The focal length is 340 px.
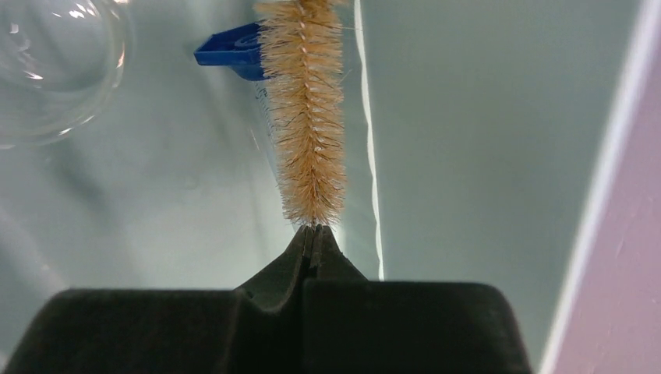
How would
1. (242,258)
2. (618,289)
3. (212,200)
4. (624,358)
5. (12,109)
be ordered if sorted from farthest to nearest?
(624,358), (618,289), (242,258), (212,200), (12,109)

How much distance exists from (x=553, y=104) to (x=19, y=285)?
9.27 inches

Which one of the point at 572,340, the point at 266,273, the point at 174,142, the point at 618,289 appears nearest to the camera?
the point at 266,273

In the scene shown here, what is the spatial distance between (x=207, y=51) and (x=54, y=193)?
0.317 ft

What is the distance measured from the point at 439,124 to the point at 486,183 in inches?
1.20

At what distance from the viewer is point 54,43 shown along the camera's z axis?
0.434 feet

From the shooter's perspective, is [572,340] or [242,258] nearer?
[242,258]

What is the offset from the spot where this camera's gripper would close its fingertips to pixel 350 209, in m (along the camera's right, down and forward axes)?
(0.020, -0.006, 0.068)

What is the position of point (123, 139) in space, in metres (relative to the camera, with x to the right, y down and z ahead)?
(-0.097, -0.024, 0.157)

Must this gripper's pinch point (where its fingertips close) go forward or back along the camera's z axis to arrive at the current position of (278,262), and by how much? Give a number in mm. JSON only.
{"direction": "back", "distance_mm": 51}

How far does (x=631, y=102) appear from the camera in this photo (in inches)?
8.50

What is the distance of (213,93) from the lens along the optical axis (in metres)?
0.169

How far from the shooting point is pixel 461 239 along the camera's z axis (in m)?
0.153

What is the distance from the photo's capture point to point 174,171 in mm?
174

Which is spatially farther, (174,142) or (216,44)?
(174,142)

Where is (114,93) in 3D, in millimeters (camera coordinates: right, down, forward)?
(-96, -43, 148)

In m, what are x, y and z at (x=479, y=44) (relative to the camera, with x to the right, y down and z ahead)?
(0.049, -0.048, 0.111)

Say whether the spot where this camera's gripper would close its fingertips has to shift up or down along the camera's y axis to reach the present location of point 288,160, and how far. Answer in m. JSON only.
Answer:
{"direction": "up", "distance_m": 0.028}

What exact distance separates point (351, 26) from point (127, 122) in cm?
11.3

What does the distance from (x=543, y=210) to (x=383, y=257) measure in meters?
0.121

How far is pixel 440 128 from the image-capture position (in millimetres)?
139

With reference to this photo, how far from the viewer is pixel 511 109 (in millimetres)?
110

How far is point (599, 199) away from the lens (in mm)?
260

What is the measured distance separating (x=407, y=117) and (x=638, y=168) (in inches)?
7.55

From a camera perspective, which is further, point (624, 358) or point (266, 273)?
point (624, 358)

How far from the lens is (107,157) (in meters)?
0.157

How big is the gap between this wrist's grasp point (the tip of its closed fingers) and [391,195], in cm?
5.8
